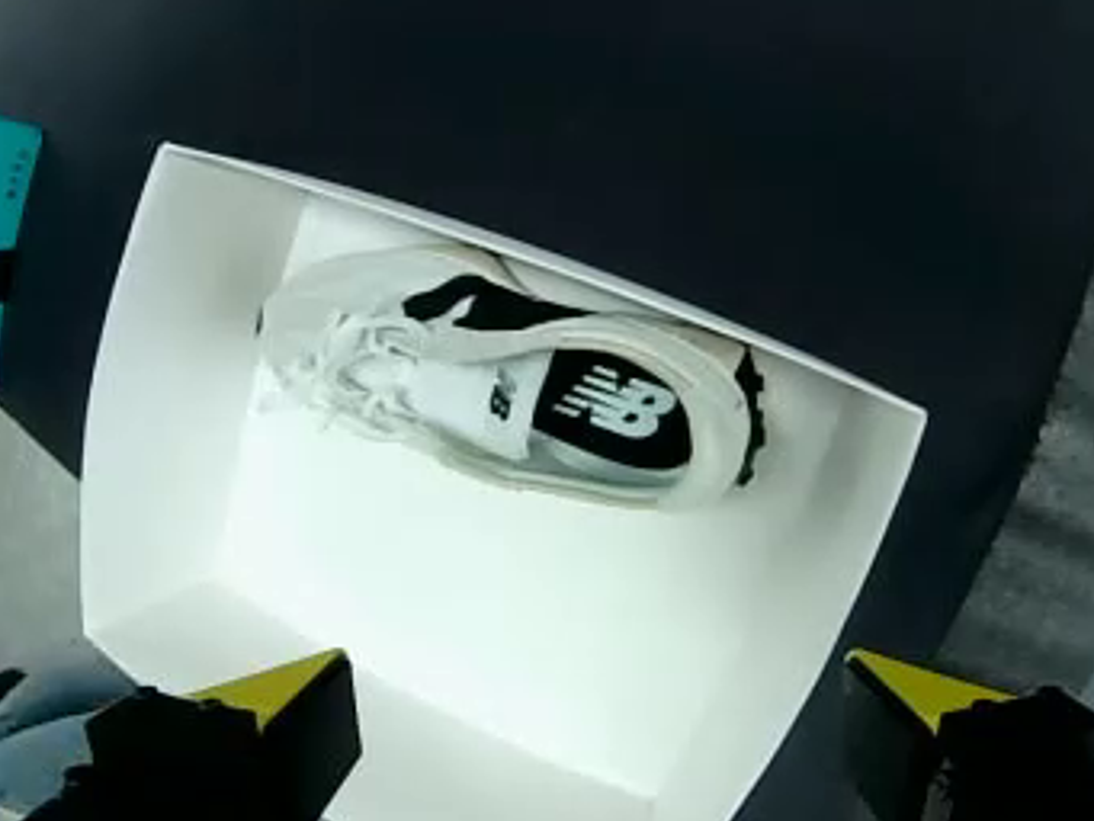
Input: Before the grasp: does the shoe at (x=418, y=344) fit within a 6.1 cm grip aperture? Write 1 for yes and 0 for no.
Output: 0
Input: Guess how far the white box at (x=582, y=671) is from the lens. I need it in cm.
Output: I'd estimate 40.1 cm.
